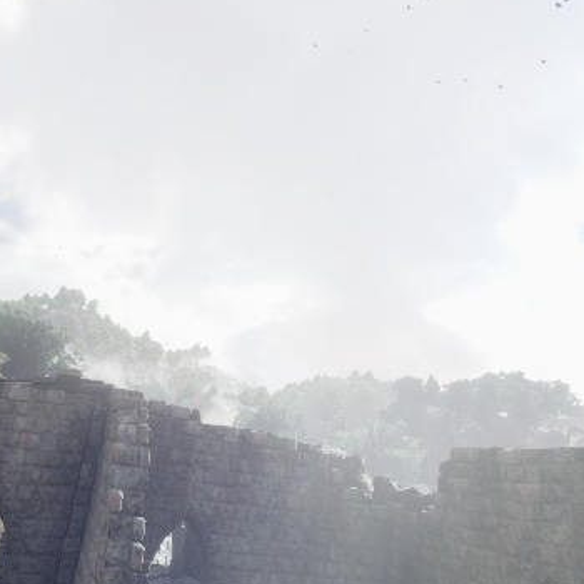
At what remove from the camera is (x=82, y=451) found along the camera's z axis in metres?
14.0

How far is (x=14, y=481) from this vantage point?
1304cm

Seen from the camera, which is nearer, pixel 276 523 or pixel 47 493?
pixel 47 493

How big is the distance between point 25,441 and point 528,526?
491 inches

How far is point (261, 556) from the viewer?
1557cm

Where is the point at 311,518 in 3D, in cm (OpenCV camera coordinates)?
(39, 680, 1651)

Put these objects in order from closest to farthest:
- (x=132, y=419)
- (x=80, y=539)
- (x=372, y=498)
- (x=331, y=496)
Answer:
(x=132, y=419) < (x=80, y=539) < (x=331, y=496) < (x=372, y=498)

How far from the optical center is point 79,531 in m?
13.2

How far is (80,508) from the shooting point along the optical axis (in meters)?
13.3

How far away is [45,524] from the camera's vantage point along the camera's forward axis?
13117mm

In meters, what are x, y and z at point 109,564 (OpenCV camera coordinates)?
(-3.31, 4.89, 9.23)

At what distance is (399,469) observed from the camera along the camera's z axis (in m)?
70.9

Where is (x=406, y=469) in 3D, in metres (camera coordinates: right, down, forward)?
(13.24, 22.23, 70.54)

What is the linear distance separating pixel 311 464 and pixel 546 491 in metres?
6.32

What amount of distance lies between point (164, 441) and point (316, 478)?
4.93 m

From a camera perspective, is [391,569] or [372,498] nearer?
[391,569]

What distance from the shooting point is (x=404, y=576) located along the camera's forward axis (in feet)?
55.5

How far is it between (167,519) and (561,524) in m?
9.38

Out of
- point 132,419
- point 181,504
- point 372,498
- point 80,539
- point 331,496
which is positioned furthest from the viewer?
point 372,498

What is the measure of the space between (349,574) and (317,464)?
318cm

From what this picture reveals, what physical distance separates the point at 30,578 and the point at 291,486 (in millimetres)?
7584

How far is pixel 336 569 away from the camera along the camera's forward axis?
16.5 metres

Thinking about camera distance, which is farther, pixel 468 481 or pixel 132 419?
pixel 468 481
